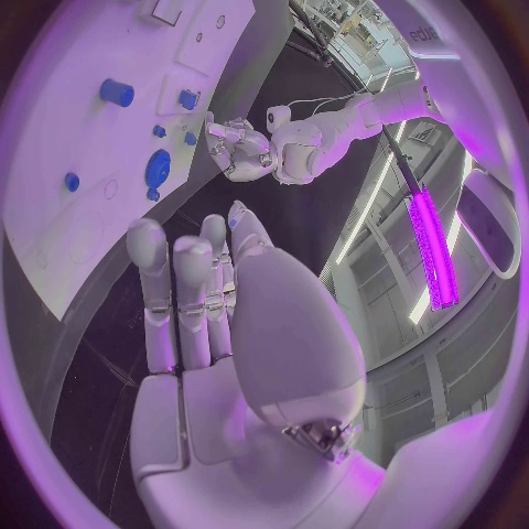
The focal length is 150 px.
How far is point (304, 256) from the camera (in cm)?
134.1
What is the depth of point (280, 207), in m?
1.163
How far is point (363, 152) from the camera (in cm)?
100.2
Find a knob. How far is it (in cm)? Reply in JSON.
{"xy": [158, 170], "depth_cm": 20.4}
